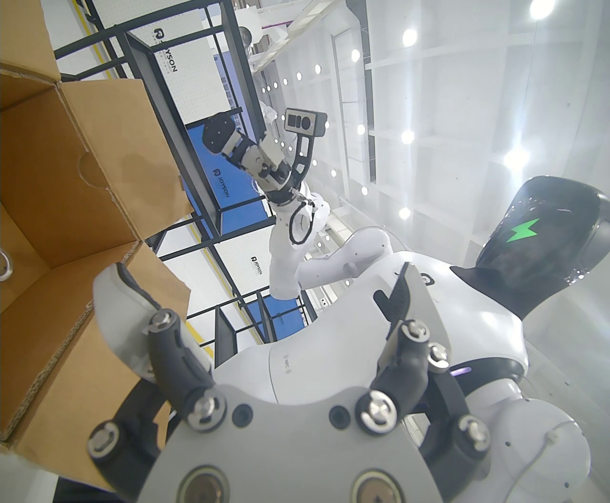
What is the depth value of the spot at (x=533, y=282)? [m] The camera is 0.38 metres from the spot at (x=533, y=282).
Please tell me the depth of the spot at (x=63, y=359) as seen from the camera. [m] I'd estimate 0.16 metres.
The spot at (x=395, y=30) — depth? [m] Estimated at 3.47 metres.
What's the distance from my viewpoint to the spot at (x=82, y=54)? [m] Somewhere near 1.67 metres.
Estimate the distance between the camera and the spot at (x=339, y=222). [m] It's about 6.42 metres away.
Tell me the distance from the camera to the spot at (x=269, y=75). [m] Somewhere near 6.50 metres.
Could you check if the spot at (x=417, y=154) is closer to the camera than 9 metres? Yep
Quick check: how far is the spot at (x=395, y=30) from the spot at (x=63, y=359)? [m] 5.35 metres or so.
